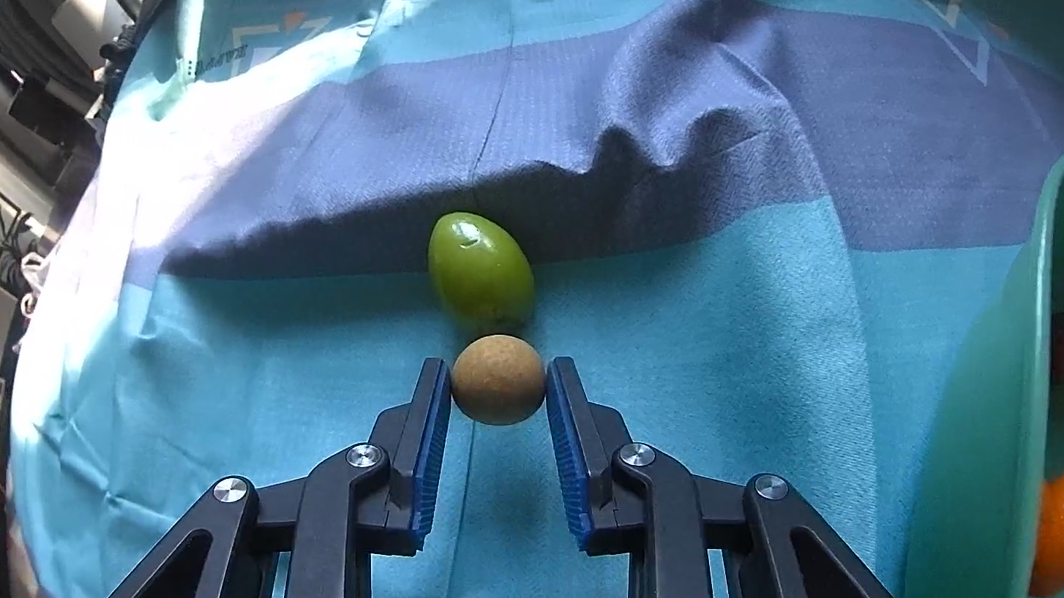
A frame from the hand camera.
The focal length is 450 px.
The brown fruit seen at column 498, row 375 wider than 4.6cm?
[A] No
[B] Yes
[A] No
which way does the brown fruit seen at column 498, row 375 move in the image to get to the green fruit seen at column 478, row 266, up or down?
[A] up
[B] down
[A] up
